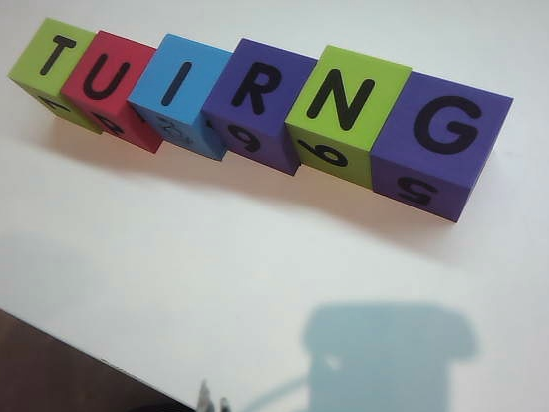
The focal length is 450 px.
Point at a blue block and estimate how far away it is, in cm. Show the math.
Position in the image: (170, 92)
Opposite edges: (171, 142), (203, 44)
Apparent span = sqrt((203 - 171)^2 + (142 - 44)^2) = 103 px
Real span ≈ 6.6 cm
Distance from the camera = focal length * real span / apparent span = 450 * 6.6 / 103 = 28.8 cm
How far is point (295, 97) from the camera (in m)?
0.245
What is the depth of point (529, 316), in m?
0.230
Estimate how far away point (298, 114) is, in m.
0.242
